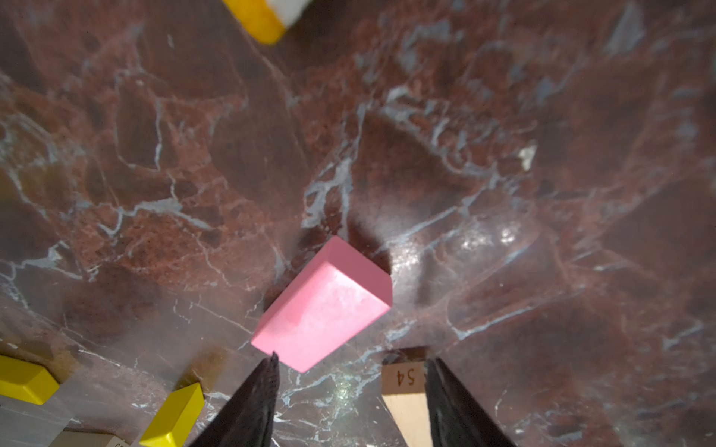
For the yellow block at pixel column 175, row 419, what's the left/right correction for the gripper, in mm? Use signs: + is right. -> -107
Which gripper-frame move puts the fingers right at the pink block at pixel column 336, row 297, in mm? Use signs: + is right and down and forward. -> -6, -27, 6
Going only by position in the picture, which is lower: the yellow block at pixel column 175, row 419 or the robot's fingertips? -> the yellow block at pixel column 175, row 419
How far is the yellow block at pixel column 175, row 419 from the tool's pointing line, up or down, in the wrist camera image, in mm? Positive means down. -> 80
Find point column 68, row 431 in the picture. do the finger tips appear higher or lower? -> higher
